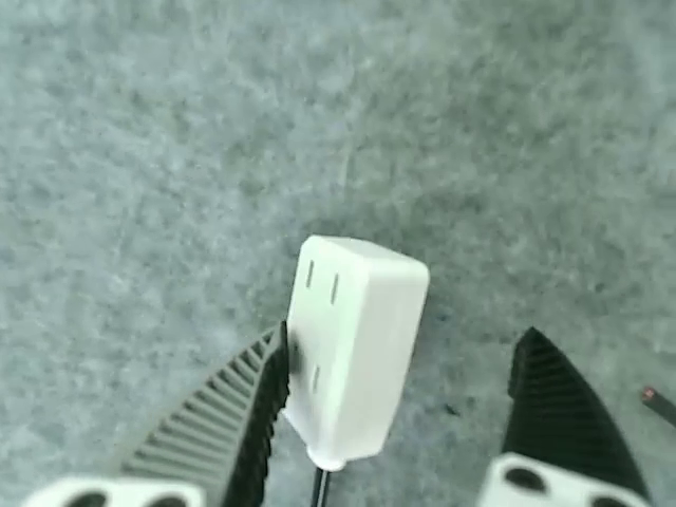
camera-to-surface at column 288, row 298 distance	13 centimeters
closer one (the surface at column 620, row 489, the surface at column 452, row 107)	the surface at column 620, row 489
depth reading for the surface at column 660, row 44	13 centimeters
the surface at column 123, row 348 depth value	13 centimeters
